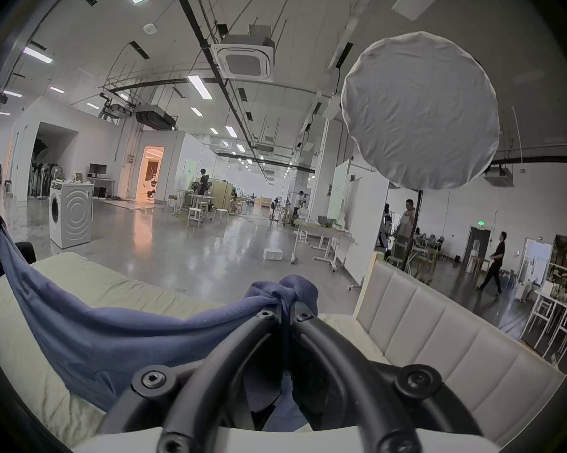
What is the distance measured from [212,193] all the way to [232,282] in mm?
5163

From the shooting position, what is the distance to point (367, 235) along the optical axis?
2.630 metres

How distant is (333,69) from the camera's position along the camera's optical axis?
3091mm

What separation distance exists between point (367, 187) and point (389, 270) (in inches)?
100.41

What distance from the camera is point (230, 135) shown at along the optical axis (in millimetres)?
7005

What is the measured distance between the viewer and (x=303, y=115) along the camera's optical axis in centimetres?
642.8

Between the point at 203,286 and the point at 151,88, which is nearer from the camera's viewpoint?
the point at 203,286

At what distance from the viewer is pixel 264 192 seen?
23.310 feet

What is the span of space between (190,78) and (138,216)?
3.697 metres

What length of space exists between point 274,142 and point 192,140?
11.364 ft

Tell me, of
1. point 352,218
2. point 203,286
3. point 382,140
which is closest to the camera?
point 382,140

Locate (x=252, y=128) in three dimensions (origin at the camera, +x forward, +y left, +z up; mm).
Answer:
(7457, 1377, 4305)

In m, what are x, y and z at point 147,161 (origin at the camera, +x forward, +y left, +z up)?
(6.015, 5.568, 2.626)

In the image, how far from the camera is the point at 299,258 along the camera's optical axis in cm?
361.1

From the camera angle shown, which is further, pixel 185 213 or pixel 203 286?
pixel 185 213

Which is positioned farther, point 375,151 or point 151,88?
point 151,88

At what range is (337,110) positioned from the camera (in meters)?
3.791

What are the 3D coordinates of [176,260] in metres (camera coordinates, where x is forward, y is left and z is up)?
(2.350, 1.508, -0.487)

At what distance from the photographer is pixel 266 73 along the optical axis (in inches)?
101.88

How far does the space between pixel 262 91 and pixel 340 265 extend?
6.275 metres

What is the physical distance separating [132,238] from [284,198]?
5.427 m

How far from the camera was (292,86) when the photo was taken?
512.7 centimetres

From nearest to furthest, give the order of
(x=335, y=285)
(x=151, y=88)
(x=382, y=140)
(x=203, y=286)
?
(x=382, y=140) → (x=203, y=286) → (x=335, y=285) → (x=151, y=88)
